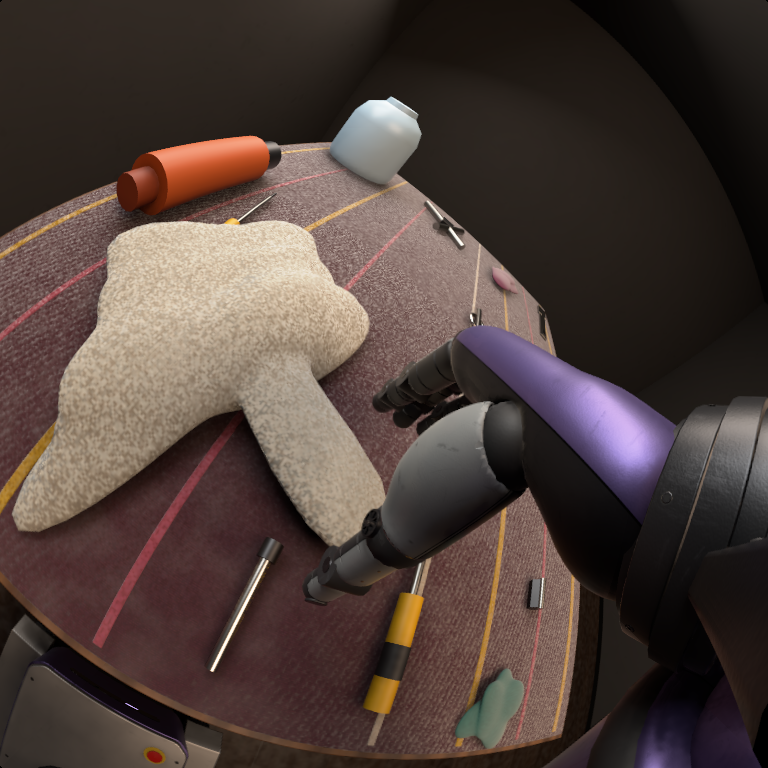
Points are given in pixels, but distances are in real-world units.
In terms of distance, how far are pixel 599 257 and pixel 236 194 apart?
273.6 cm

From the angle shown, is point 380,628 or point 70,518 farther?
point 380,628

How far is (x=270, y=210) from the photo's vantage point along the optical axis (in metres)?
0.541

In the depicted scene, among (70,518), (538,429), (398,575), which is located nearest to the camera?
(538,429)

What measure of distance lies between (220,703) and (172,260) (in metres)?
0.450

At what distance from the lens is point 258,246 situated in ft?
1.332

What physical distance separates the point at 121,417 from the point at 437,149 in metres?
2.656

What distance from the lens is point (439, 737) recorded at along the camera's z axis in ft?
0.727

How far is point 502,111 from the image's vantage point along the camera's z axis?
1.687 m

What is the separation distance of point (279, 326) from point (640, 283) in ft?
10.062

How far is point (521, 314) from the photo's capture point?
1.109 meters

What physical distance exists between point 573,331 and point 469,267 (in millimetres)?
2215

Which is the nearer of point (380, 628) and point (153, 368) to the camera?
point (153, 368)

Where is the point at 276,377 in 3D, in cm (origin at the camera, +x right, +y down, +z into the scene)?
(-11.1, -0.7, 32.4)

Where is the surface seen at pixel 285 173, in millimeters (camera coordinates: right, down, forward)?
(-240, -513, 656)

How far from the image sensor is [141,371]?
0.232 metres

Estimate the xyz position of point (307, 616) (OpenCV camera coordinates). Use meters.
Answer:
(-0.073, 0.223, 0.252)

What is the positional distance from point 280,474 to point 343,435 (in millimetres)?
81

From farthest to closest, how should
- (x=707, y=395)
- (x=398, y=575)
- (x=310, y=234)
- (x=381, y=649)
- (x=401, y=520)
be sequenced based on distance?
(x=707, y=395) > (x=310, y=234) > (x=398, y=575) > (x=381, y=649) > (x=401, y=520)

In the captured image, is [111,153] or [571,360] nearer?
[111,153]

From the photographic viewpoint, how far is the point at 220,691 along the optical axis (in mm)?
164

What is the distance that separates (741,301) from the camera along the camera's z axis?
1715 mm

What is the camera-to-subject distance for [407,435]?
0.456 meters
